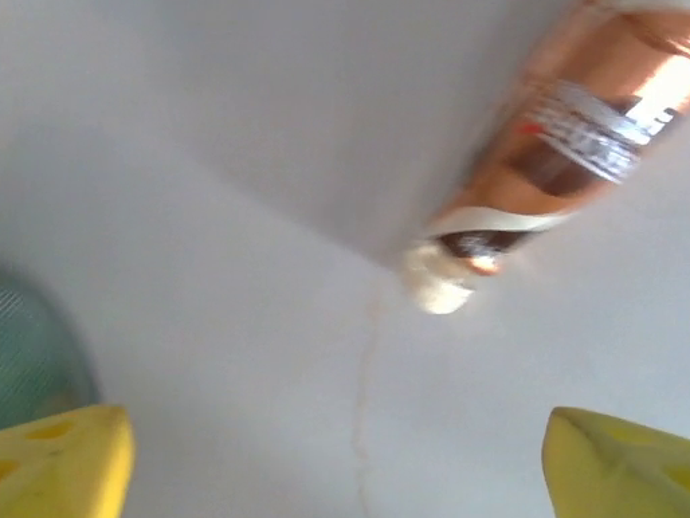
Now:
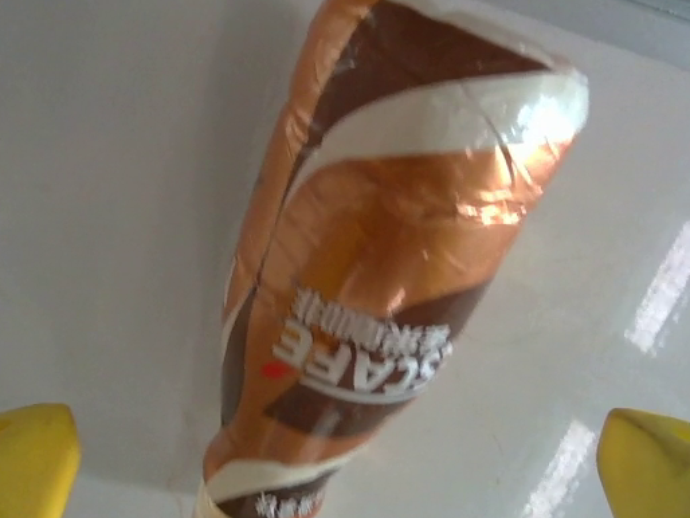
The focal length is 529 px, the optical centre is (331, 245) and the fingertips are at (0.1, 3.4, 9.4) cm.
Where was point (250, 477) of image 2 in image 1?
[473, 217]
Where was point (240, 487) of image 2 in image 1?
[462, 226]
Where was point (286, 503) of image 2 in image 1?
[486, 246]
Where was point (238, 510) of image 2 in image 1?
[456, 240]
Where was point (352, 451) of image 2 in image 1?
[547, 214]
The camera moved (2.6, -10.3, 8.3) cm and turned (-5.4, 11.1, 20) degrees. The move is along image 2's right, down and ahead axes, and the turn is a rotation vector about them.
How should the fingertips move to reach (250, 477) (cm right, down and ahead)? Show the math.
Match in image 1: (473, 217)
Lens distortion: small
Without the rotation = (473, 217) rotated by (5.4, -11.1, -20) degrees = (344, 140)
Shift in y = 140 - 477 = -337 px
Pixels from centre = 140 - 245 = -105 px
Depth = (focal length · move down - pixels from centre · move ahead) / shift = (529 · (-10.3) - (-105) · 8.3) / (-337) = (-5448.7 - (-871.5)) / (-337) = -4577.2 / (-337) = 13.6 cm
Right of the camera = (x - centre x) · depth / focal length = (250 - 331) · 13.6 / 529 = -2.1 cm
Down from the camera = (y - centre y) · depth / focal length = (477 - 245) · 13.6 / 529 = 6.0 cm
From the fingertips = (right, down, depth) - fingertips = (-2.1, 6.0, 13.6) - (0.1, 3.4, 9.4) = (-2.2, 2.6, 4.2) cm
Between the fingers? no
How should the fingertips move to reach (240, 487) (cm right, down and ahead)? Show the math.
Match in image 1: (462, 226)
Lens distortion: small
Without the rotation = (462, 226) rotated by (5.4, -11.1, -20) degrees = (337, 152)
Shift in y = 152 - 487 = -335 px
Pixels from centre = 152 - 245 = -93 px
Depth = (focal length · move down - pixels from centre · move ahead) / shift = (529 · (-10.3) - (-93) · 8.3) / (-335) = (-5448.7 - (-771.9)) / (-335) = -4676.8 / (-335) = 14.0 cm
Right of the camera = (x - centre x) · depth / focal length = (240 - 331) · 14.0 / 529 = -2.4 cm
Down from the camera = (y - centre y) · depth / focal length = (487 - 245) · 14.0 / 529 = 6.4 cm
From the fingertips = (right, down, depth) - fingertips = (-2.4, 6.4, 14.0) - (0.1, 3.4, 9.4) = (-2.5, 3.0, 4.6) cm
Between the fingers? no
